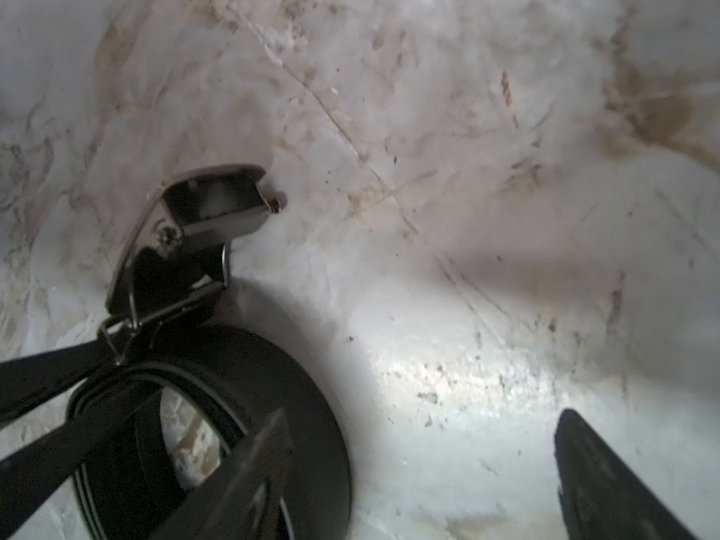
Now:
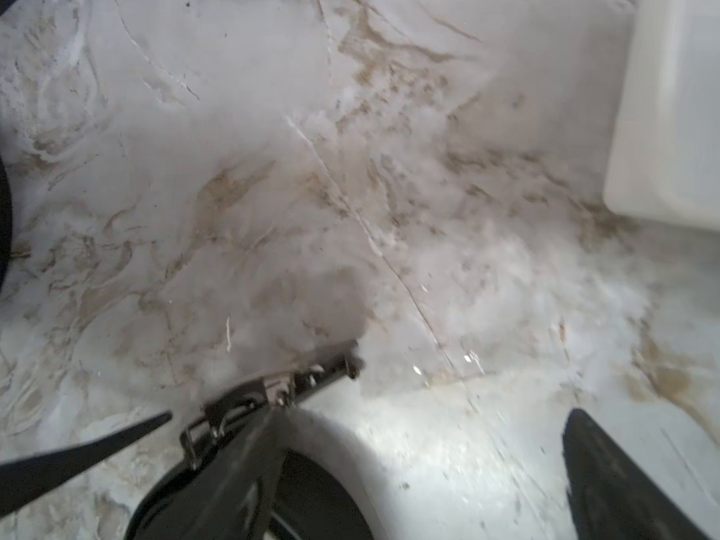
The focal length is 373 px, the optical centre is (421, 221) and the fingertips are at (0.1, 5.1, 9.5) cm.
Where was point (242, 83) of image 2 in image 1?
out of view
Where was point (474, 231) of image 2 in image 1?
out of view
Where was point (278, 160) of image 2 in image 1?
out of view
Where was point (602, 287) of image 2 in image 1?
[553, 9]
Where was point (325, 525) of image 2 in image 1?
[267, 397]
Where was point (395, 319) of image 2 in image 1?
[308, 140]
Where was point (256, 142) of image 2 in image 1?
out of view
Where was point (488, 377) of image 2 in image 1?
[423, 181]
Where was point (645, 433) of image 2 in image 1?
[632, 203]
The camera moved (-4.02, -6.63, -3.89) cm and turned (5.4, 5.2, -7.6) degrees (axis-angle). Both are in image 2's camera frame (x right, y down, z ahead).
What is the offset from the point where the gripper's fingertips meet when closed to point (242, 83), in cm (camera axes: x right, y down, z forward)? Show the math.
In image 1: out of view, so can't triangulate
Estimated depth ~ 20.7 cm
Right of the camera ~ -10.0 cm
Down from the camera ~ -7.2 cm
From the fingertips = (right, down, depth) - fingertips = (-10.0, -7.2, 20.7) - (0.1, 5.1, 9.5) = (-10.1, -12.3, 11.2) cm
Between the fingers? no
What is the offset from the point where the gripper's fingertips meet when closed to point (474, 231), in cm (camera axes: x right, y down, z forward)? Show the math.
In image 1: out of view, so can't triangulate
Estimated depth ~ 16.8 cm
Right of the camera = (x - centre x) * depth / focal length = (474 - 421) * 16.8 / 373 = 2.4 cm
Down from the camera = (y - centre y) * depth / focal length = (231 - 221) * 16.8 / 373 = 0.5 cm
From the fingertips = (right, down, depth) - fingertips = (2.4, 0.5, 16.8) - (0.1, 5.1, 9.5) = (2.3, -4.6, 7.3) cm
Between the fingers? no
